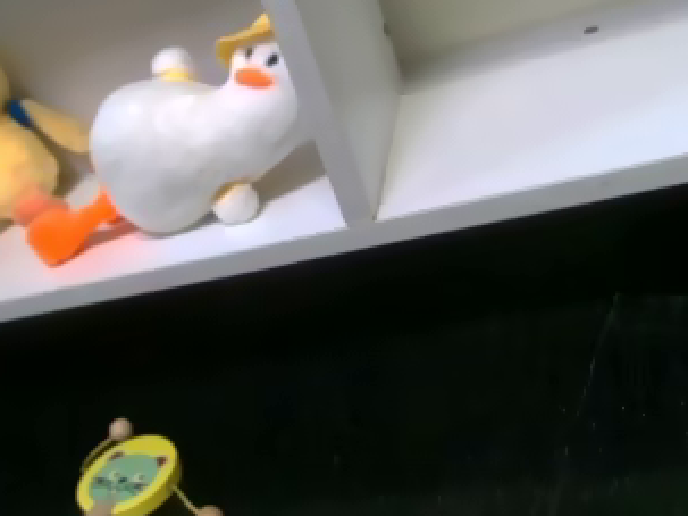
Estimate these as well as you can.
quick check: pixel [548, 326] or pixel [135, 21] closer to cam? pixel [548, 326]
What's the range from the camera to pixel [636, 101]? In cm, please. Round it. 33 cm
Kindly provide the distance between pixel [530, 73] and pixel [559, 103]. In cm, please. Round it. 5 cm
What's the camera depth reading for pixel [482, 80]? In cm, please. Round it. 41 cm
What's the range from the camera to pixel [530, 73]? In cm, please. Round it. 40 cm
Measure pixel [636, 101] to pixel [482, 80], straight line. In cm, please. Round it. 10 cm
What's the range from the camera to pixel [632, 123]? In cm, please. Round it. 32 cm
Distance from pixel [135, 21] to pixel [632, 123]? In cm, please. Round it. 31 cm
